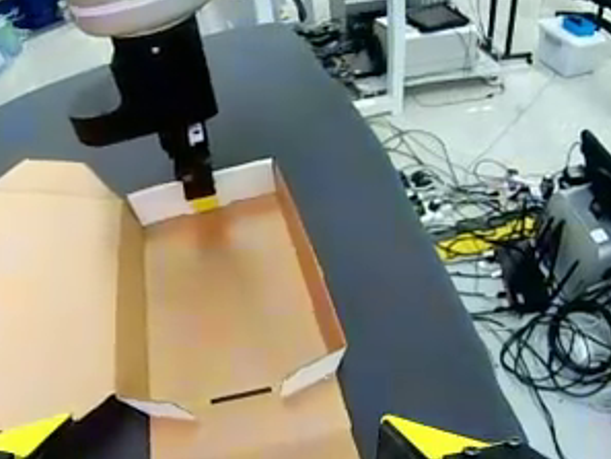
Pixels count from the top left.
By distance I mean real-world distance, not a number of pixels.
[INFO] the point at [36, 297] to the point at [496, 157] straight line: 66.4 inches
[INFO] the point at [233, 38]–the point at [42, 406] distance: 25.0 inches
[INFO] range offset the point at [354, 50] behind the point at [36, 297]: 67.5 inches
[INFO] depth at the point at [496, 157]: 63.3 inches
[INFO] estimated 3D distance, the point at [354, 50] to the point at [550, 390]: 66.2 inches
[INFO] z offset the point at [550, 390] from the point at [42, 406]: 26.2 inches
[INFO] viewer distance to the point at [128, 295]: 12.6 inches
[INFO] estimated depth of the point at [233, 38]: 26.7 inches
